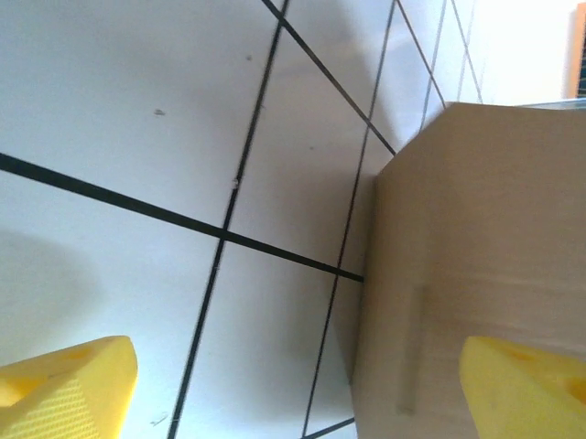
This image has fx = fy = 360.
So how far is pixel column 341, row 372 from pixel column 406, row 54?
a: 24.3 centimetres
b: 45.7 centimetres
a
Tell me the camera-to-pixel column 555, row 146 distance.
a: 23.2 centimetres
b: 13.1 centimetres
b
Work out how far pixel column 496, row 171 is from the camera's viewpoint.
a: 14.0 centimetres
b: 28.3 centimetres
a
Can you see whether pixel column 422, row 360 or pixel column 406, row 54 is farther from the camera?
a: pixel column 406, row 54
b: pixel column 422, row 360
a
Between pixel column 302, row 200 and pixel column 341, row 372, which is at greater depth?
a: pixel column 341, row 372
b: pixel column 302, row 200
a
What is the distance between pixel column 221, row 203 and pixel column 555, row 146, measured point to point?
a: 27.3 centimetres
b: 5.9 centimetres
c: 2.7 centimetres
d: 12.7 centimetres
d
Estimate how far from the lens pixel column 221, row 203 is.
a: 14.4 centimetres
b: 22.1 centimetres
a
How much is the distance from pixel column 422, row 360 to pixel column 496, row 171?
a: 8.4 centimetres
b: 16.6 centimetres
a
